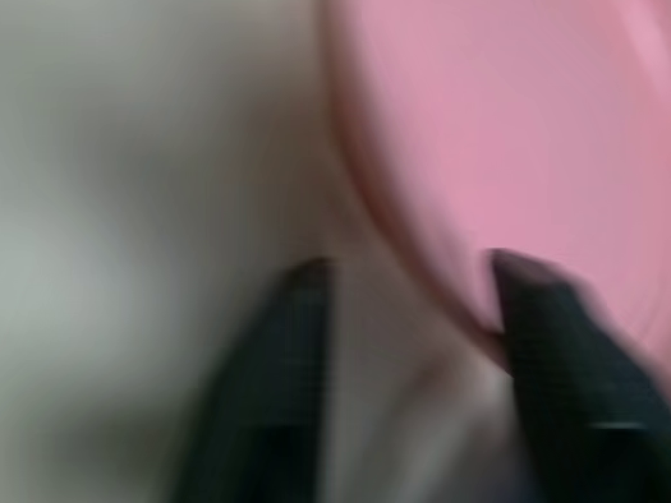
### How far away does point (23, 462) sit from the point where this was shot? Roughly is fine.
approx. 3 inches

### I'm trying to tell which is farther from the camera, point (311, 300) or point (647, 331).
point (647, 331)

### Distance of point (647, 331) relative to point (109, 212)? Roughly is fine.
approx. 7 inches

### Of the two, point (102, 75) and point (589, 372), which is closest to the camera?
point (589, 372)

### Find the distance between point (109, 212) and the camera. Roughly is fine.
approx. 3 inches

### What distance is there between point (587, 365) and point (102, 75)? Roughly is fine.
approx. 4 inches

